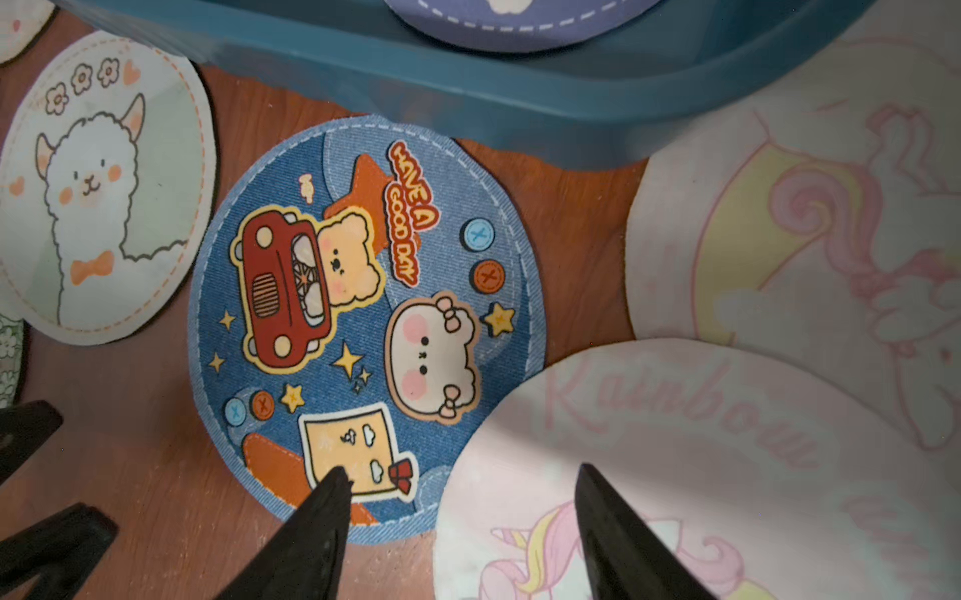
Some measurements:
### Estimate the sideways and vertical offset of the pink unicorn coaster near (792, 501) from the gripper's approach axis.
The in-plane displacement from the gripper axis to the pink unicorn coaster near (792, 501) amounts to 4.4 inches to the right and 0.9 inches down.

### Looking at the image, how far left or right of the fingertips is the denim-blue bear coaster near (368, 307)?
Roughly 1.8 inches to the left for the denim-blue bear coaster near (368, 307).

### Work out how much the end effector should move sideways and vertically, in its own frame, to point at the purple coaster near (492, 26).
To center the purple coaster near (492, 26) on the tool axis, the gripper moves 0.4 inches to the right and 4.6 inches up.

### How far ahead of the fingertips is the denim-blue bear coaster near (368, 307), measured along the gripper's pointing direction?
The denim-blue bear coaster near (368, 307) is 2.8 inches ahead.

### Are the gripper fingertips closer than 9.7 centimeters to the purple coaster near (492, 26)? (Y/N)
N

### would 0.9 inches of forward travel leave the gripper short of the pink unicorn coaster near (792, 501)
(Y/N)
N

